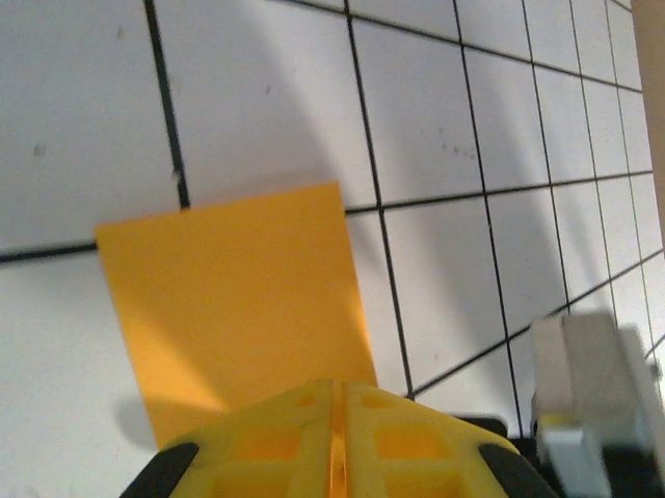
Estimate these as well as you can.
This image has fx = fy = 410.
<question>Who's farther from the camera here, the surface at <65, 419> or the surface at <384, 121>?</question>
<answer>the surface at <384, 121></answer>
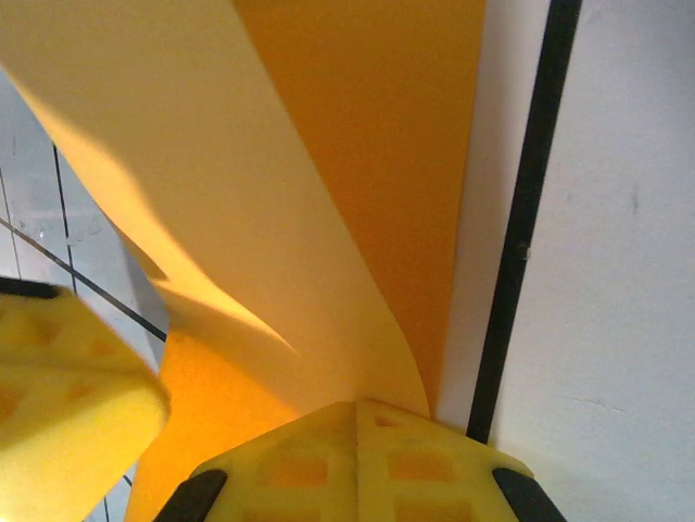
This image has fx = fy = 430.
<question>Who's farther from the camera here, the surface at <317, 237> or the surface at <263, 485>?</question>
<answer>the surface at <317, 237></answer>
